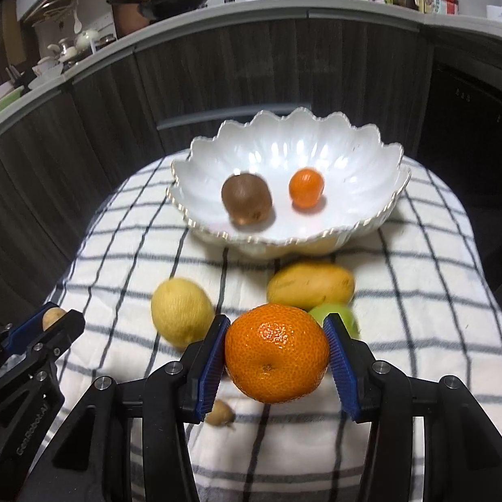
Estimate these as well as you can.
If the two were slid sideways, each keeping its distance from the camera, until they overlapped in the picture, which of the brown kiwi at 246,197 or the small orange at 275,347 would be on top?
the small orange
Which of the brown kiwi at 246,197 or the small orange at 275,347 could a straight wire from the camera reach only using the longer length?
the brown kiwi
